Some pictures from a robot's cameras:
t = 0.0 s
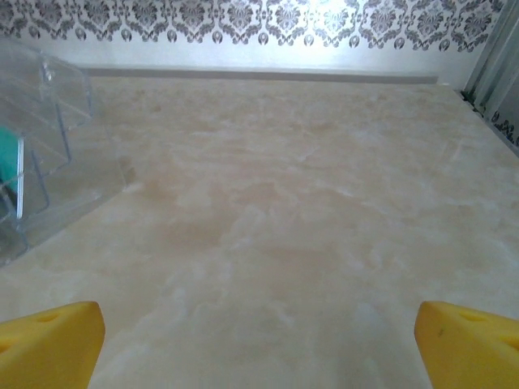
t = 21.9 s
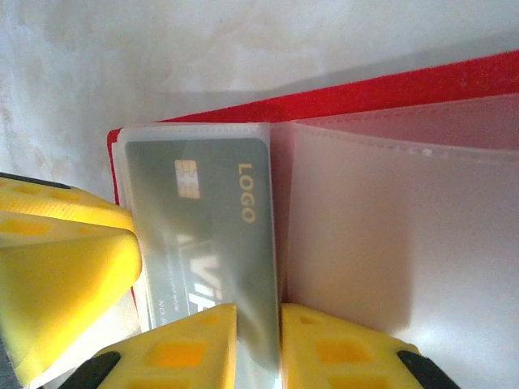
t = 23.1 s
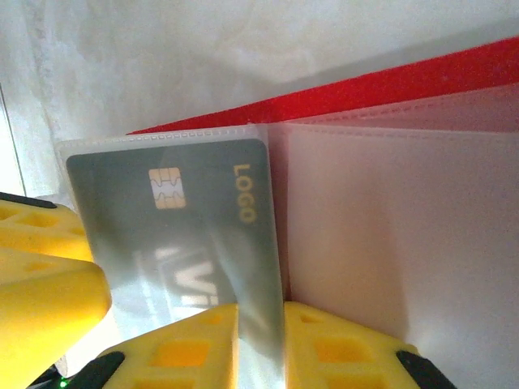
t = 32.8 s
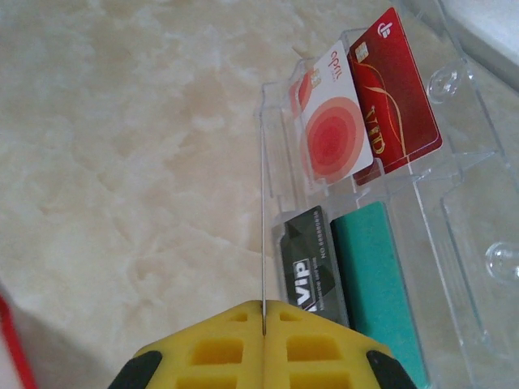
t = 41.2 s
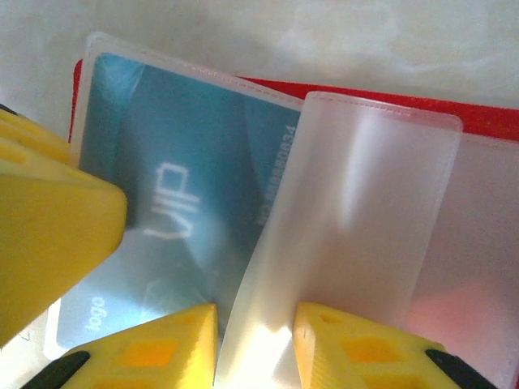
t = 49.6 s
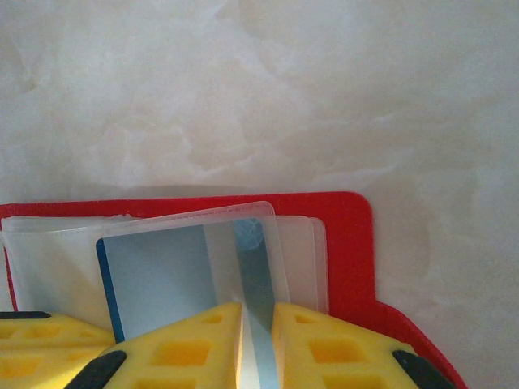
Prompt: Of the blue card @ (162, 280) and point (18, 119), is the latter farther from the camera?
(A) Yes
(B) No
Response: A

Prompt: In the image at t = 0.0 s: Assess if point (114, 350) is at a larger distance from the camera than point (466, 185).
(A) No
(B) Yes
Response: A

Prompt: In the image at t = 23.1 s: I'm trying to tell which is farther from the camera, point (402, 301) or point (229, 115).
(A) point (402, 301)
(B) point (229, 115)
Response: B

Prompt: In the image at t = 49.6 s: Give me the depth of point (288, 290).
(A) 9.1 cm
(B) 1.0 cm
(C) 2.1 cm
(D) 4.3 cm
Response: A

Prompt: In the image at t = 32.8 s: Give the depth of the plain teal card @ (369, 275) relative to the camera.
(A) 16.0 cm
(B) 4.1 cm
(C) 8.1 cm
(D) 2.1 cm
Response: A

